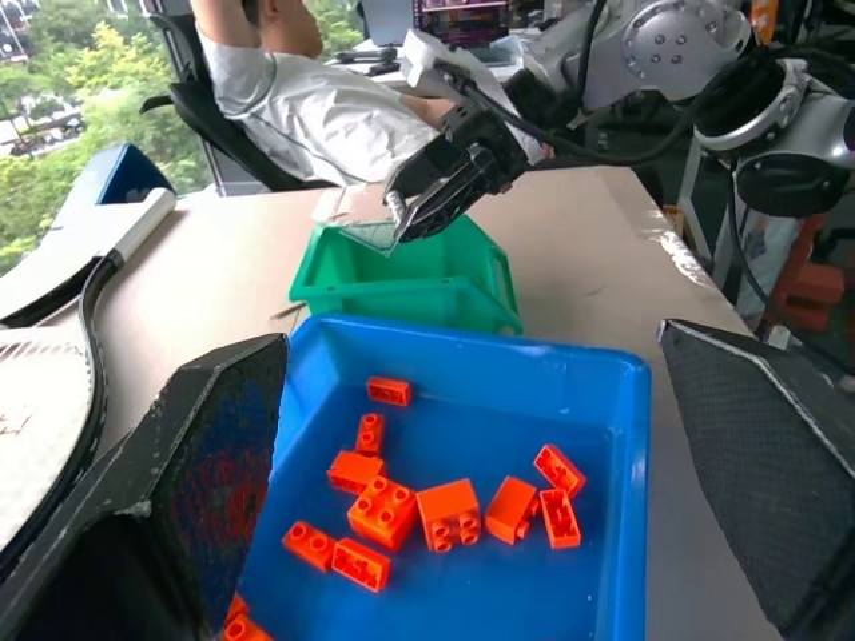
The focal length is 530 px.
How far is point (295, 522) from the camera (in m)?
0.294
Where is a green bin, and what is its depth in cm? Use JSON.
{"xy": [446, 279], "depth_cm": 35.2}
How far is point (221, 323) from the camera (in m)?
0.464
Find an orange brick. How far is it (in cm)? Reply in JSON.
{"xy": [515, 504], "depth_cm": 27.5}
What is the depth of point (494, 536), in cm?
27.6
